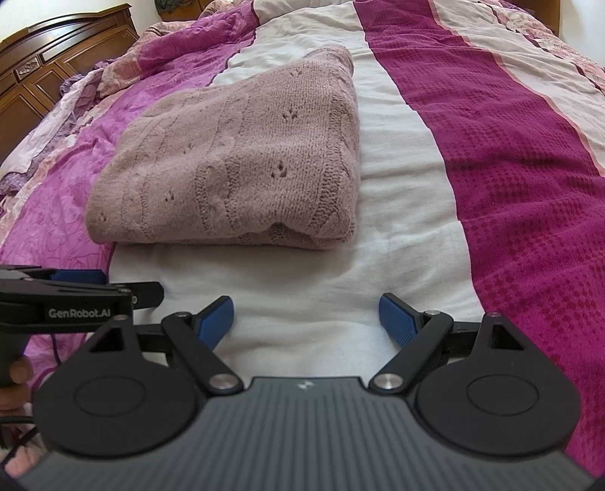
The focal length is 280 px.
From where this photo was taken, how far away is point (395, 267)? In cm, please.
15.2 cm
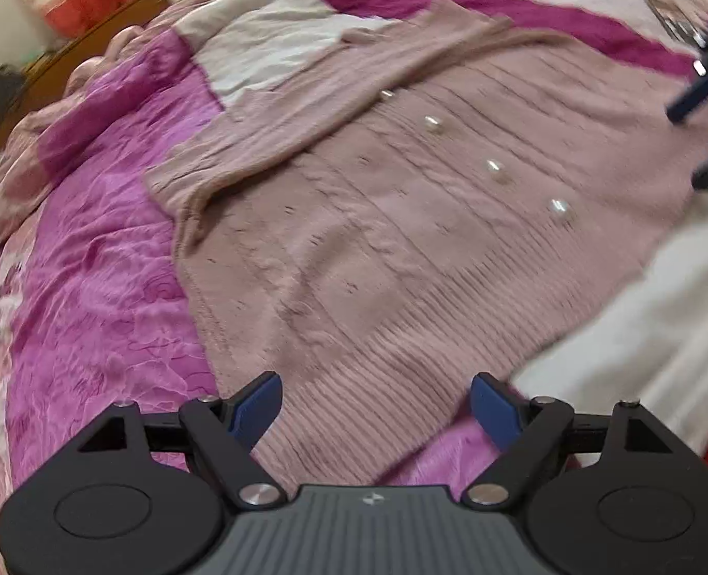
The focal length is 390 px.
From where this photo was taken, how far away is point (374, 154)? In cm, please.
28.9 cm
